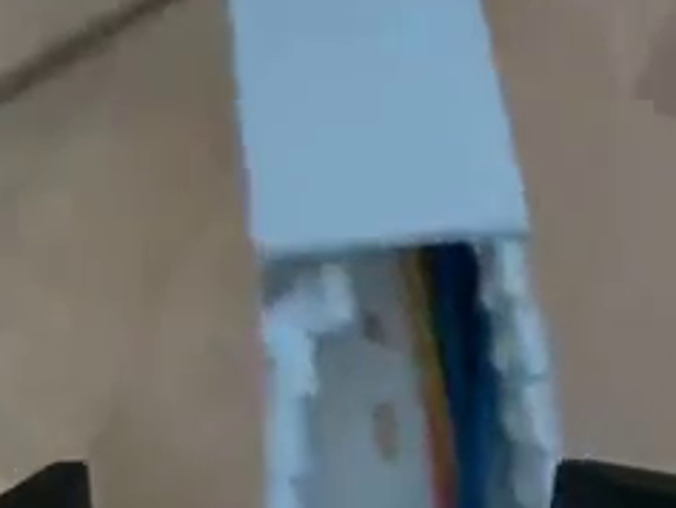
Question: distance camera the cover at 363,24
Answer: 7.3 inches.

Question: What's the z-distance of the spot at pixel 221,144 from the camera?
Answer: 9.2 inches.

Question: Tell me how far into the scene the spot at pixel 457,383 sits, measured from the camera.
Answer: 8.1 inches.

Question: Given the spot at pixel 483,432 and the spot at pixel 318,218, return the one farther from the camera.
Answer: The spot at pixel 483,432.

